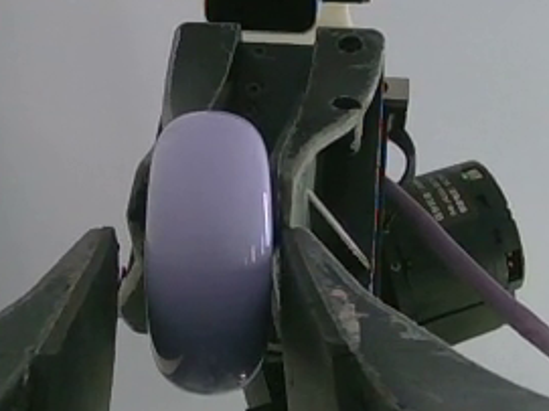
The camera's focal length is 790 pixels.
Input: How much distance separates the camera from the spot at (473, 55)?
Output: About 74.5 cm.
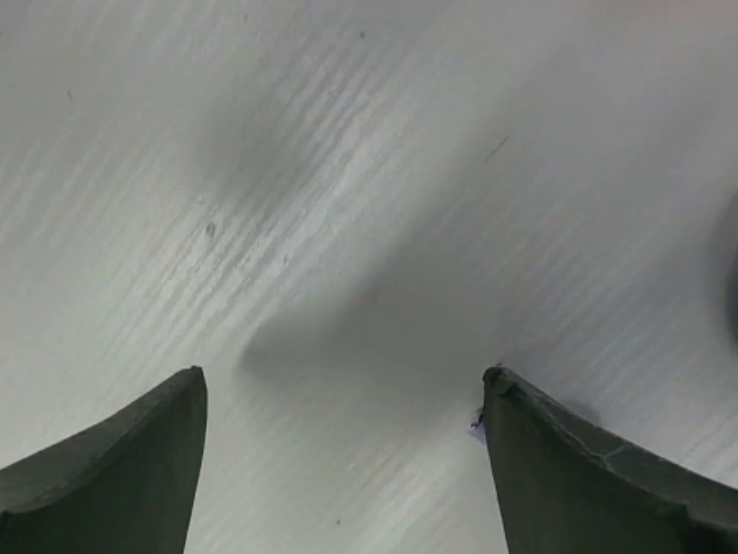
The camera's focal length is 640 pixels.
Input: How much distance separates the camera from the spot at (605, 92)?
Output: About 13.5 cm.
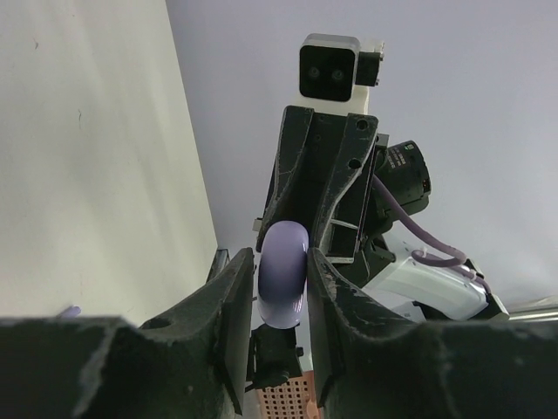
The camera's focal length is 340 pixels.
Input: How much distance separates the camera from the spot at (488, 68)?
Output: About 68.0 cm.
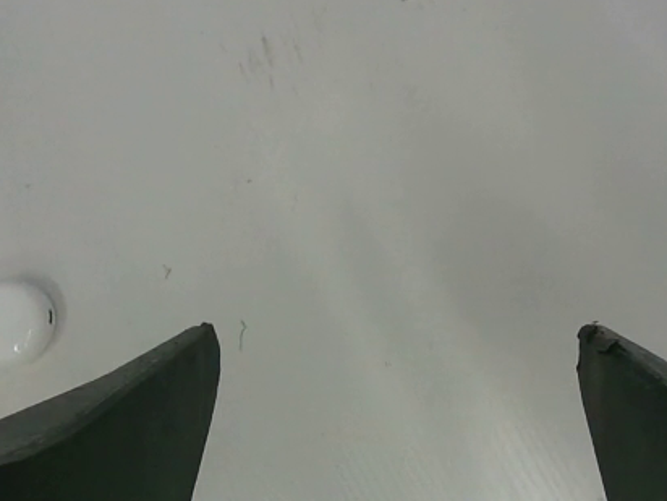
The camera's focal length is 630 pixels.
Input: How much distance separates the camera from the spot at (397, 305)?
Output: About 35.3 cm.
